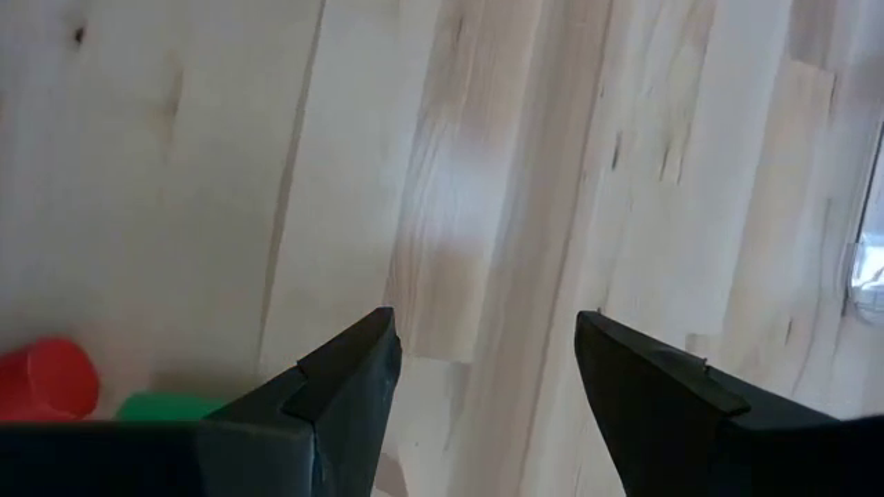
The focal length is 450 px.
### nearest to the jaws — the green block at x=166, y=406 or the red cylinder at x=42, y=380?
green block

